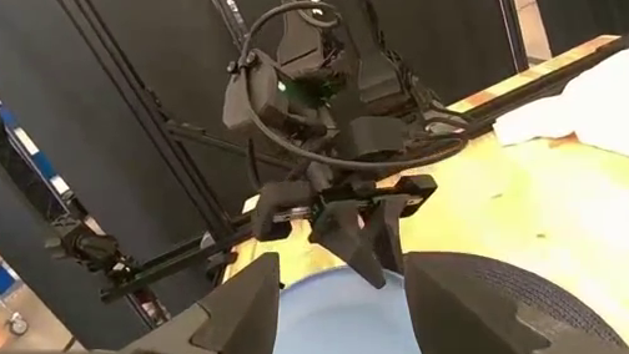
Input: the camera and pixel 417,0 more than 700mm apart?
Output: yep
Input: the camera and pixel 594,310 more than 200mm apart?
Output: yep
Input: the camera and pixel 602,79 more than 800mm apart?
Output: nope
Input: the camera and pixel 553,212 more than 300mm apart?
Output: yep
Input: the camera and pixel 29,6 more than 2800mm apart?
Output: nope
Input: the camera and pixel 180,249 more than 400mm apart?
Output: yep
